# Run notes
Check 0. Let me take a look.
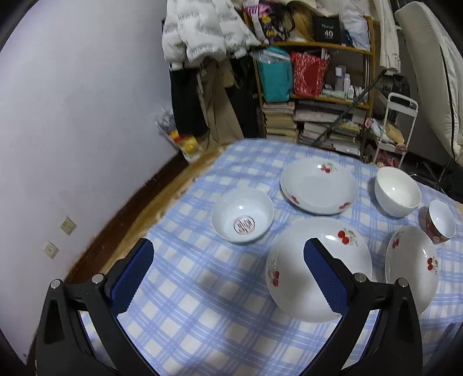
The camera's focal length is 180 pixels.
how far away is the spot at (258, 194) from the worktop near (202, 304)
roughly 8.8 inches

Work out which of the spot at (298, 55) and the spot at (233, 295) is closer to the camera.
the spot at (233, 295)

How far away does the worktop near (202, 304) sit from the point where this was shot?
roughly 9.8 inches

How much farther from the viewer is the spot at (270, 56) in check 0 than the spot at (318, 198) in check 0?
roughly 14.6 inches

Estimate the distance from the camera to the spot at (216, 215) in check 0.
roughly 13.0 inches

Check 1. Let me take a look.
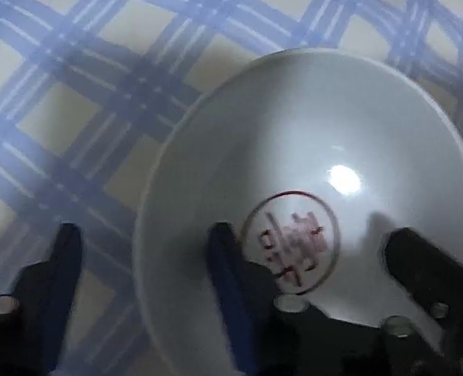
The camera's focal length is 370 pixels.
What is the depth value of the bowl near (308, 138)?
roughly 5.3 inches

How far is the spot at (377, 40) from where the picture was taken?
roughly 7.0 inches

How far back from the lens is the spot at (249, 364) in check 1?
roughly 2.9 inches

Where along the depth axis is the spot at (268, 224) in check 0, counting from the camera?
roughly 12.1 inches

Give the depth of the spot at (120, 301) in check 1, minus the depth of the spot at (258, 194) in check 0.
-8.2 inches

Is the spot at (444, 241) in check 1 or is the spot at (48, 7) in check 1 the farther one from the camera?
the spot at (48, 7) in check 1

